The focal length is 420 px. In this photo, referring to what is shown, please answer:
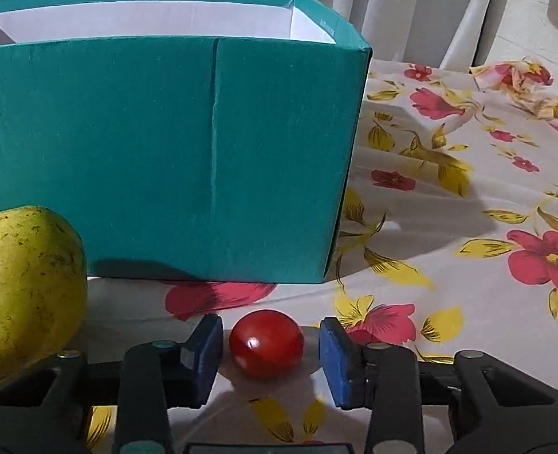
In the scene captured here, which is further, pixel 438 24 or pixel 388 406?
pixel 438 24

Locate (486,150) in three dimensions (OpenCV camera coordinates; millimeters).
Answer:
(196, -72, 366)

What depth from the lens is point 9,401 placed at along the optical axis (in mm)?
65

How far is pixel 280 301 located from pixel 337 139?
0.076 metres

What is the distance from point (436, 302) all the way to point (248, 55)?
14.3 cm

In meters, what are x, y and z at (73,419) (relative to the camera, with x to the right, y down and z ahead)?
(-0.037, 0.035, 0.066)

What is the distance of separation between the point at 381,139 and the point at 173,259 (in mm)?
215

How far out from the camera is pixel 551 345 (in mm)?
179

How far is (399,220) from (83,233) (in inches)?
6.91

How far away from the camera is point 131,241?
0.174 meters

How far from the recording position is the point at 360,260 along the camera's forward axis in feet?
0.713

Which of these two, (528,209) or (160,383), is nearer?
(160,383)

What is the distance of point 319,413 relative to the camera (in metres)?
0.144

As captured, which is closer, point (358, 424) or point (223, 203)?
point (358, 424)

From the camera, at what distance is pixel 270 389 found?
150 mm

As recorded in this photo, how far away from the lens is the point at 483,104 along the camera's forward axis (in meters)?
0.479

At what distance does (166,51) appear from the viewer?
12.9cm
